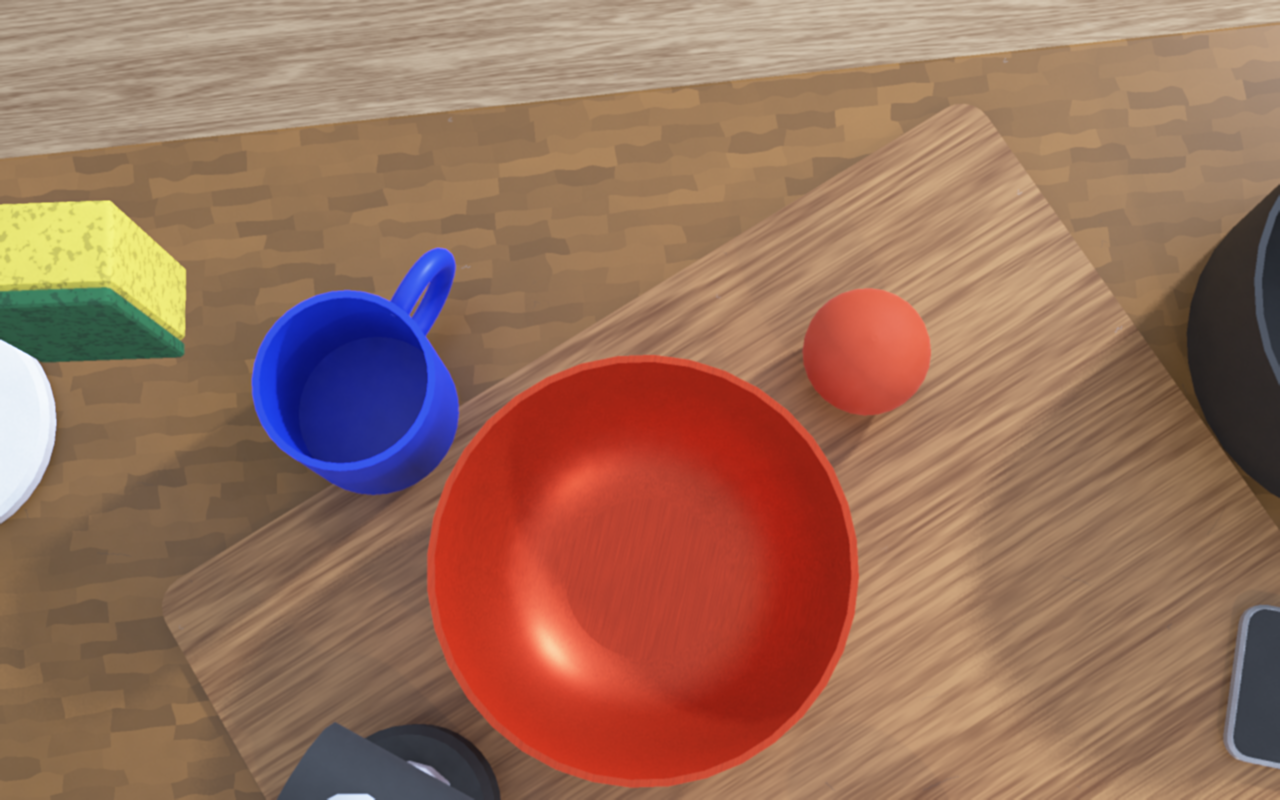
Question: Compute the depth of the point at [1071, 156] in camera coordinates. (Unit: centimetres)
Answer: 77.0 cm

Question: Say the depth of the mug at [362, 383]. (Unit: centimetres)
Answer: 74.8 cm

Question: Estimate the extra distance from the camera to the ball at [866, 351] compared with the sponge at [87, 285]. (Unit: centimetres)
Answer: 15.2 cm

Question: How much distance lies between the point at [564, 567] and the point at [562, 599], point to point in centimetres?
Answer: 1.4 cm

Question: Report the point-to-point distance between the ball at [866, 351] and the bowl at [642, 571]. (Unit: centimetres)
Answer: 14.2 cm

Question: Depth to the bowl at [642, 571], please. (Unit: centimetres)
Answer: 73.0 cm

